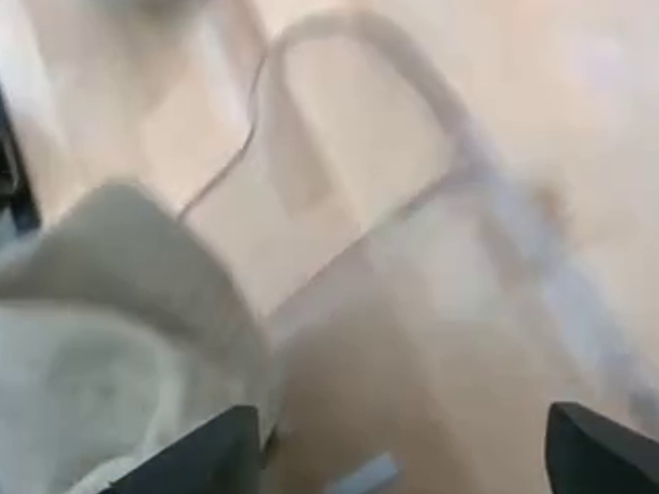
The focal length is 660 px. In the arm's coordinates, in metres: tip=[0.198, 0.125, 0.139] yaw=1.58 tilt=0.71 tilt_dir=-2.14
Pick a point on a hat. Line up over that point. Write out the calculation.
Hat: at (75, 387)
Where the gripper would land: (608, 374)
Error right in the picture ≈ -0.121 m
Error up in the picture ≈ -0.002 m
Picture right, in the arm's axes = (cos(yaw), sin(yaw)) = (cos(1.58), sin(1.58)) = (-0.009, 1.000)
Picture up, in the arm's axes = (-sin(yaw), cos(yaw)) = (-1.000, -0.009)
Move = error right × picture right + error up × picture up = -0.121 × (-0.009, 1.000) + (-0.002) × (-1.000, -0.009) = (0.003, -0.121) m
New position = tip + move = (0.198, 0.125) + (0.003, -0.121) = (0.201, 0.004) m
Length of the move = √(0.003² + (-0.121)²) = 0.121 m
Lined up to begin with (within 0.02 m)? 0.121 ≥ 0.02, so no
